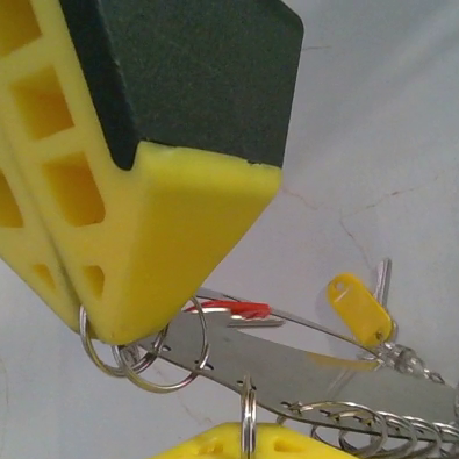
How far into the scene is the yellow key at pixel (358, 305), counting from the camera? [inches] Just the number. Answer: 10.1
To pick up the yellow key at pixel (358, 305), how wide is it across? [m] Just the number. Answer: 0.022
